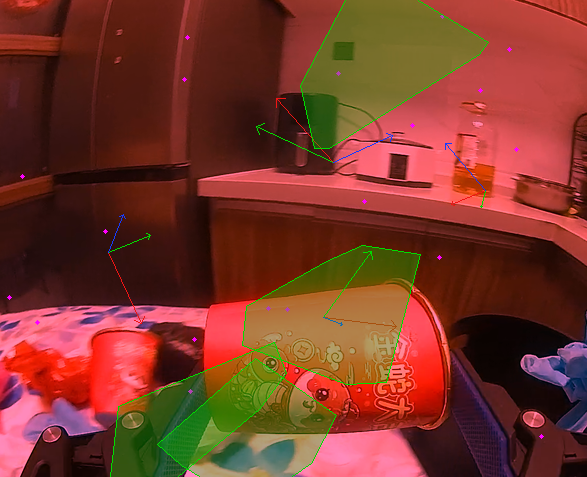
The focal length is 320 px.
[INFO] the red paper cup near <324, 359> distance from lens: 95 millimeters
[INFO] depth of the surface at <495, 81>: 1003 millimeters
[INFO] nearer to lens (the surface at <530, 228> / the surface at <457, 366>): the surface at <457, 366>
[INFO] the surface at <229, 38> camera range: 861 millimeters
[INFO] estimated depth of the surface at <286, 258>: 877 millimeters
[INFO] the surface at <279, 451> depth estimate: 231 millimeters
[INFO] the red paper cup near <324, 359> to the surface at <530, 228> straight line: 770 millimeters
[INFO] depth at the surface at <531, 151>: 1016 millimeters
